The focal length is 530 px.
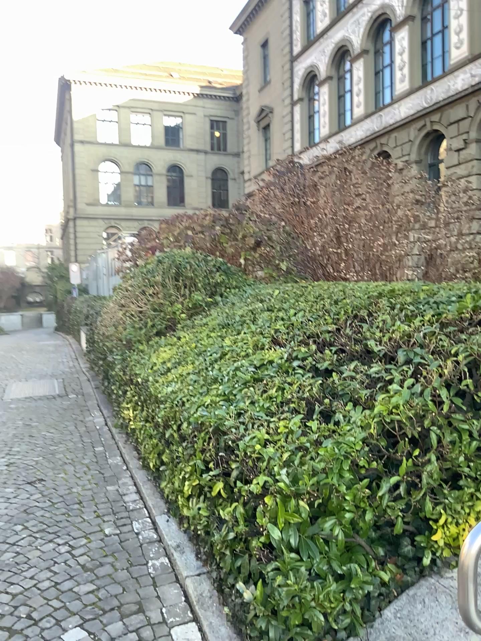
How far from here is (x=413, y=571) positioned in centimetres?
227

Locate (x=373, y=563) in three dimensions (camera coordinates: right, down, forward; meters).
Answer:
(0.55, 1.03, 2.20)

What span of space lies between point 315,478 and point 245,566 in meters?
0.64

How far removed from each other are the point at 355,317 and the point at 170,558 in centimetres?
184

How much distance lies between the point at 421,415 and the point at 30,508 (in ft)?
9.46

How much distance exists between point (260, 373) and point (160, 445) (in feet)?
3.67

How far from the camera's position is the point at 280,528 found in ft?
7.20

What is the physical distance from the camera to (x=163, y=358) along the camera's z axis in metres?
4.87

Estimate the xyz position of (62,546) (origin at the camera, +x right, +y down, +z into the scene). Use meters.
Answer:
(-1.08, 1.42, 3.26)

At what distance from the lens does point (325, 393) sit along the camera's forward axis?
2650mm

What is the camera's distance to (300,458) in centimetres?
222

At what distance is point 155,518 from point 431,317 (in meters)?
2.20

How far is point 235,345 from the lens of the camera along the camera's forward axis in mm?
4035

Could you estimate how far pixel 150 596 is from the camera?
8.87ft

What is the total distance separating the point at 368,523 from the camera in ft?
7.00

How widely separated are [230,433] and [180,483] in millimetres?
754

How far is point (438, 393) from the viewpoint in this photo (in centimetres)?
235

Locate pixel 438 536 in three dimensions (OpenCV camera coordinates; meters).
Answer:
(0.82, 0.92, 2.21)
